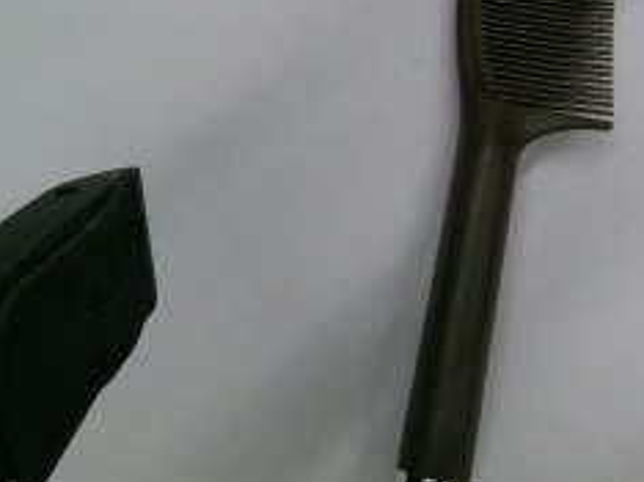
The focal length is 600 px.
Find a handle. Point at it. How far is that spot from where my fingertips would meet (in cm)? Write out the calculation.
Where the fingertips would meet: at (458, 200), depth: about 11.2 cm
Handle: at (438, 442), depth: about 14.6 cm
Forward = object depth - fingertip depth = 14.6 - 11.2 = 3.4 cm
Right of the fingertips: about -0.2 cm
Down from the fingertips: about 6.0 cm
Straight-line distance = sqrt(forward^2 + right^2 + down^2) = sqrt(3.4^2 + (-0.2)^2 + 6.0^2) = 6.9 cm
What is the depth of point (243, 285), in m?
0.173
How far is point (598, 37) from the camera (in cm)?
19.5
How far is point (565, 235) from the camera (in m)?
0.182
